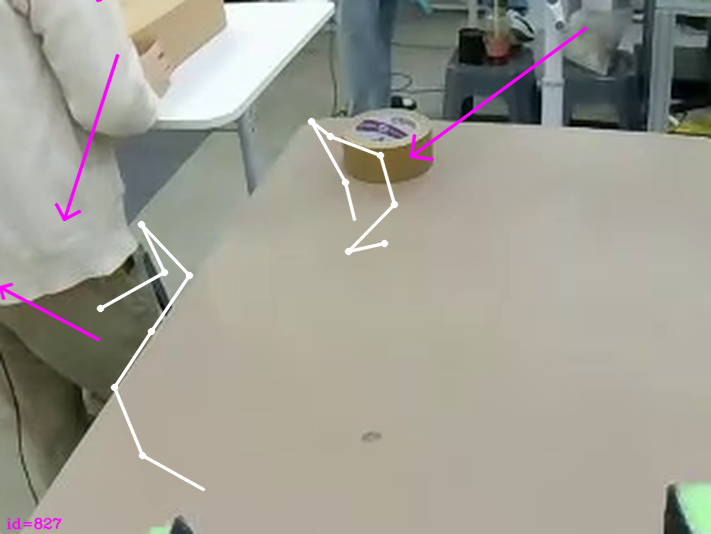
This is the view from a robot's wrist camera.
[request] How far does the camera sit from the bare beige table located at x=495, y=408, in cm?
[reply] 69.1
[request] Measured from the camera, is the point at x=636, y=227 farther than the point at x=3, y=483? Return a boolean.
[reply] False
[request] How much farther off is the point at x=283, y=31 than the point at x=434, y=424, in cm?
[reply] 86.8
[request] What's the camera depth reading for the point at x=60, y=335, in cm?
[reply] 115.9
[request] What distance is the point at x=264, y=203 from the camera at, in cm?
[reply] 99.7
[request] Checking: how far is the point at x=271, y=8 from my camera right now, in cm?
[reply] 167.8
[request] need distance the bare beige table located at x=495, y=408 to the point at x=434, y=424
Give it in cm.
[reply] 5.4
